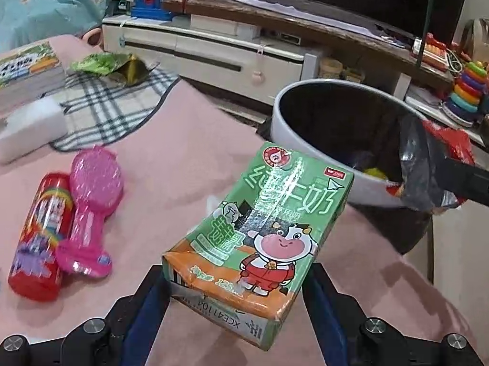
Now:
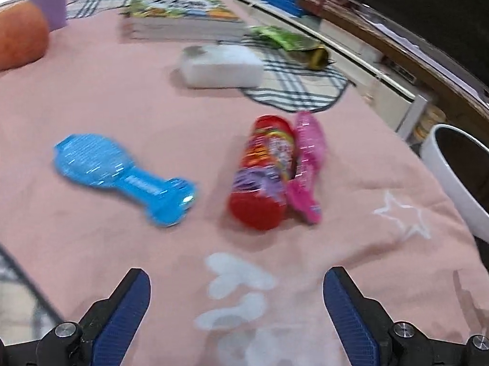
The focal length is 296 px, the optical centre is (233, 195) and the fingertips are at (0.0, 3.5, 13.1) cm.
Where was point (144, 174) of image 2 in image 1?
out of view
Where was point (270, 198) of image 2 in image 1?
[32, 275]
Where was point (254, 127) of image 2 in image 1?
[37, 191]
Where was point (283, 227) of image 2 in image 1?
[69, 292]
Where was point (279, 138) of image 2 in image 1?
[48, 199]
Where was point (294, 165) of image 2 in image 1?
[67, 223]
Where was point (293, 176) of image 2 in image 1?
[67, 236]
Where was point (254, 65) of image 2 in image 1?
[52, 114]
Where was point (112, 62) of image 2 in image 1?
out of view
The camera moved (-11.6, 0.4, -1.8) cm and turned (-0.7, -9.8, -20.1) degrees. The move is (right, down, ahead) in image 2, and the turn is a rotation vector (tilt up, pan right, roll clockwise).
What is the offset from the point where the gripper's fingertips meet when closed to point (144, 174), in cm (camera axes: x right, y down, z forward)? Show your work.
Match in image 1: out of view, so can't triangulate
Depth by eye ≈ 18.1 cm
Right of the camera ≈ -5.7 cm
Down from the camera ≈ -1.3 cm
Offset = (right, down, depth) - fingertips = (-5.7, -1.3, 18.1) - (0.0, 3.5, 13.1) = (-5.7, -4.8, 5.0) cm
Between the fingers? no
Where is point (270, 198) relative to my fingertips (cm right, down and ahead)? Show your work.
Match in image 1: (32, 275)
Lens distortion: too large to triangulate
Depth by eye ≈ 16.7 cm
Right of the camera = (x - centre x) * depth / focal length = (270 - 233) * 16.7 / 296 = 2.1 cm
Down from the camera = (y - centre y) * depth / focal length = (198 - 195) * 16.7 / 296 = 0.2 cm
Offset = (right, down, depth) - fingertips = (2.1, 0.2, 16.7) - (0.0, 3.5, 13.1) = (2.1, -3.3, 3.6) cm
Between the fingers? no
